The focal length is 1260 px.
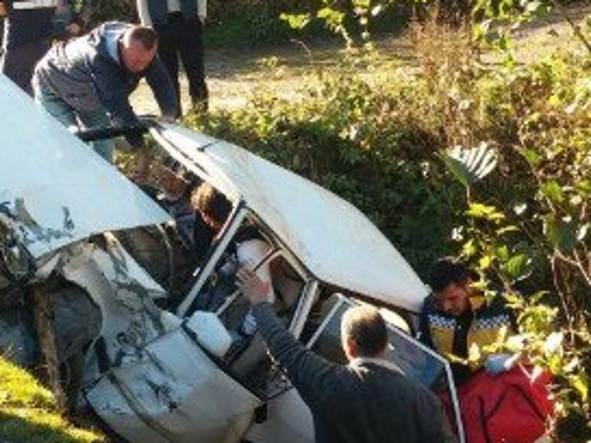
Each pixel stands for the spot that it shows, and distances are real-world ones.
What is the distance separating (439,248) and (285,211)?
8.95ft

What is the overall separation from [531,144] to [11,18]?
13.9ft

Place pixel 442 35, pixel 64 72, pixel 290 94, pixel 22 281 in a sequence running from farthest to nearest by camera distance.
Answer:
1. pixel 290 94
2. pixel 442 35
3. pixel 64 72
4. pixel 22 281

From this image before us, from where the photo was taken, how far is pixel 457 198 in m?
8.48

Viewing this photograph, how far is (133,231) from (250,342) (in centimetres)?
100

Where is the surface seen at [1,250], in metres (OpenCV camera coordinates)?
(-1.27, 0.13, 5.38)

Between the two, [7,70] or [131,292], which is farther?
[7,70]

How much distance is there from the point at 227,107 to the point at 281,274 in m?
5.20

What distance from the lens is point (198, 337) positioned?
4.97 m

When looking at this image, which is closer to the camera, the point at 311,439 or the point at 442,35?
the point at 311,439

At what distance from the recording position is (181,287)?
5.81m

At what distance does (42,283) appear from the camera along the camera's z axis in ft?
16.6

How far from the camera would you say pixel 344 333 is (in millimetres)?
4748

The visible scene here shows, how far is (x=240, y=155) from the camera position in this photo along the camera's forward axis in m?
6.26

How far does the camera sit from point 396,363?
16.8ft

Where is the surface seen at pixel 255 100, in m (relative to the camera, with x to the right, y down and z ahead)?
(-0.30, -0.91, 9.52)

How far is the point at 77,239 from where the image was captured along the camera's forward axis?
198 inches

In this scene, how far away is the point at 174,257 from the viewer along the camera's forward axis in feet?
19.7

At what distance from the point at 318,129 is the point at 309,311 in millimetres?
3703

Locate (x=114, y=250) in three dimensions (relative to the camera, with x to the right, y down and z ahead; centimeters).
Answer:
(-77, 12, 530)

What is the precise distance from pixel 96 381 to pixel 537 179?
155 inches

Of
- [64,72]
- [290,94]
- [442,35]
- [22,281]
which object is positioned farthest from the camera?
[290,94]

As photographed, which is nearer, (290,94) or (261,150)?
(261,150)
